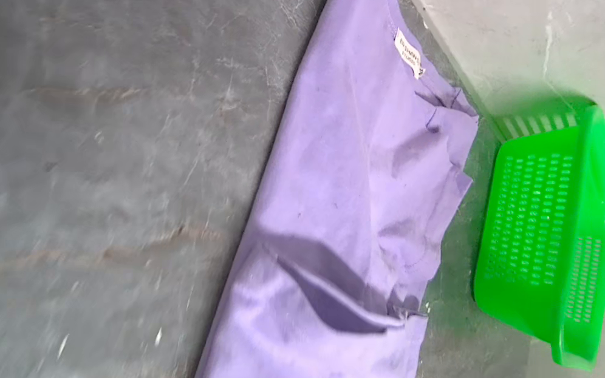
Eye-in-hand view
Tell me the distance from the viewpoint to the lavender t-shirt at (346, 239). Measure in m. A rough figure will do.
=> 0.26
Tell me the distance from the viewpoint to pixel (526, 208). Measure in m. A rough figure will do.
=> 0.44
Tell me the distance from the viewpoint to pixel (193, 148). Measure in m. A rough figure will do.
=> 0.19
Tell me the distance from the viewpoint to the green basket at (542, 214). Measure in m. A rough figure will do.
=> 0.43
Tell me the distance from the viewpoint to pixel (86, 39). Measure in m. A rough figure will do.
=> 0.15
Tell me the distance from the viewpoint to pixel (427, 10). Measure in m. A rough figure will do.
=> 0.37
